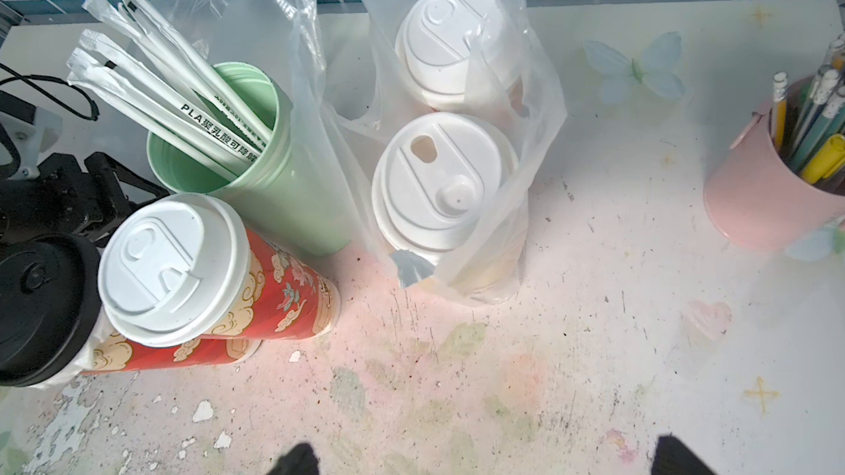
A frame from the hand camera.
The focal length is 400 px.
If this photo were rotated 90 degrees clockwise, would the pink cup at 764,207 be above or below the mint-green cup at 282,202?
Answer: below
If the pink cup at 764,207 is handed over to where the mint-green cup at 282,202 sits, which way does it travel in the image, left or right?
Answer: left
